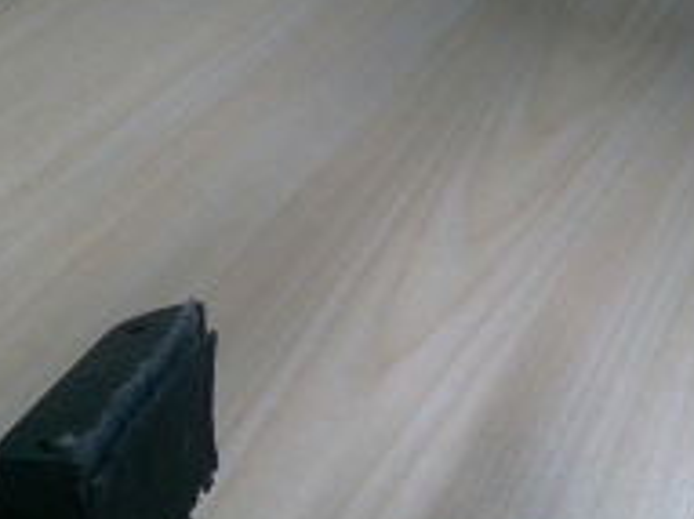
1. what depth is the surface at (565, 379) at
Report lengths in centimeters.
Depth: 16.1 cm.
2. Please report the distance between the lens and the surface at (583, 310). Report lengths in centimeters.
Estimated at 17.2 cm.
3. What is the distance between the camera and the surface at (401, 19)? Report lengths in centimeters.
I'd estimate 22.2 cm.
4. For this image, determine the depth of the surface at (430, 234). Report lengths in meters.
The depth is 0.178 m.
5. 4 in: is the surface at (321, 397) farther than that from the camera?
yes
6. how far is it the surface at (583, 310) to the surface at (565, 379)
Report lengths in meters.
Estimated: 0.019 m.
